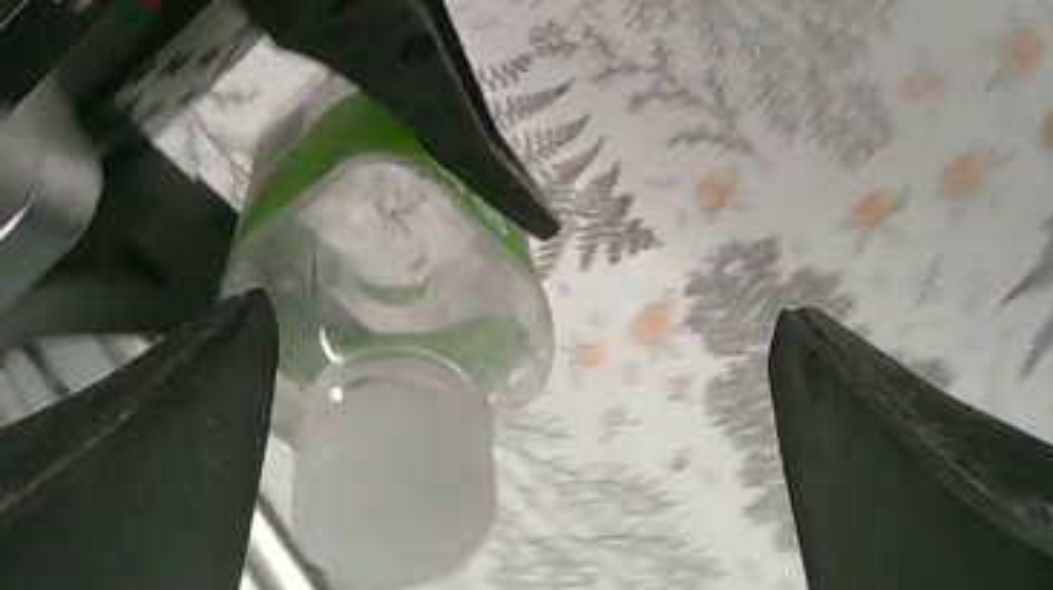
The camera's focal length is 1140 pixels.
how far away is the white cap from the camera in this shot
17.5 centimetres.
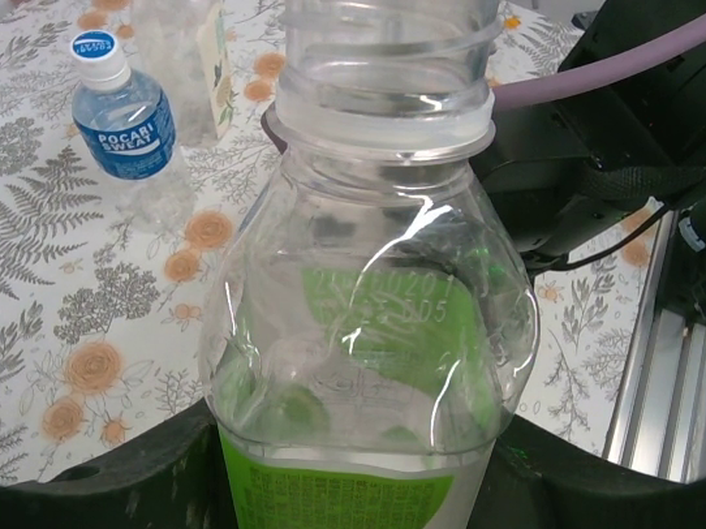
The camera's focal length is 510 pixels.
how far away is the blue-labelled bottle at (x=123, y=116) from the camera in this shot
33.6 centimetres.
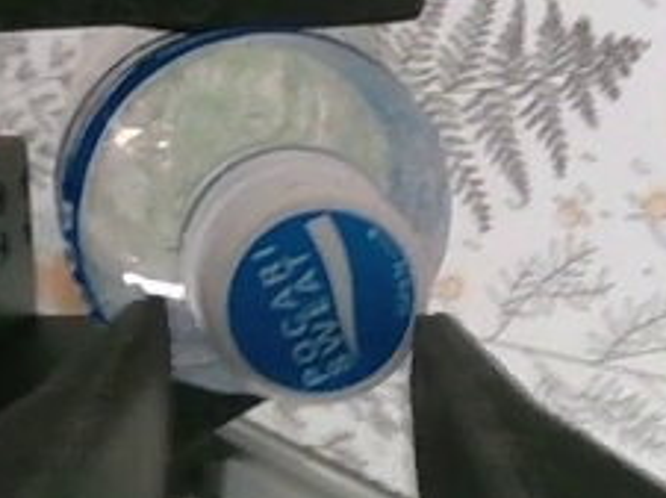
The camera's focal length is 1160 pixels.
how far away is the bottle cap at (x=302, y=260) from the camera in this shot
14.3 centimetres.
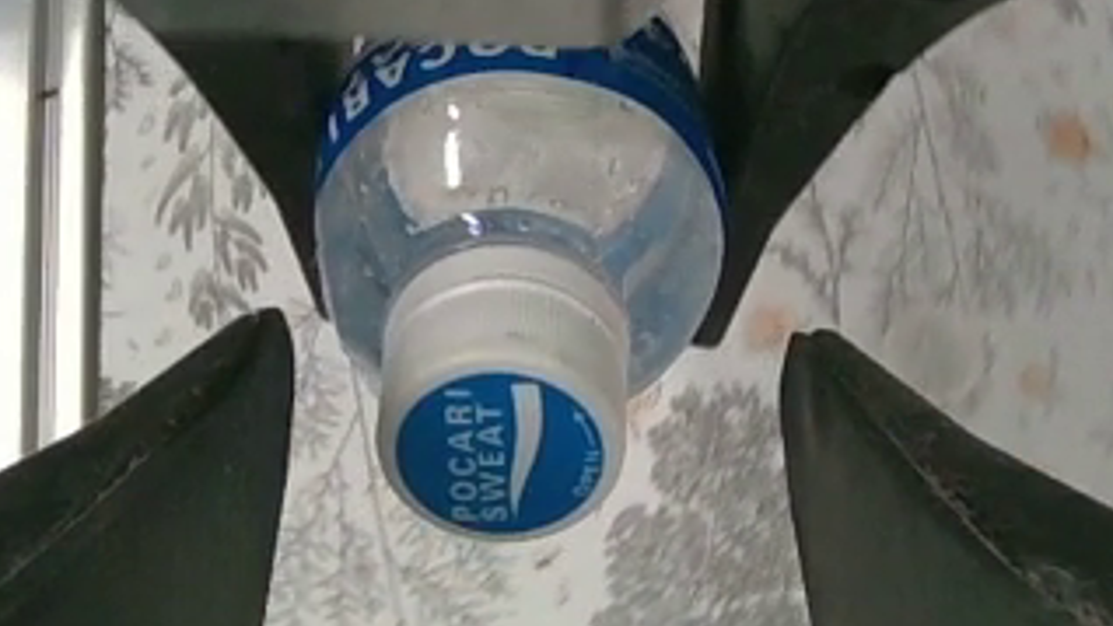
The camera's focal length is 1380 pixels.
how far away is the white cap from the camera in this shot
15.6 centimetres.
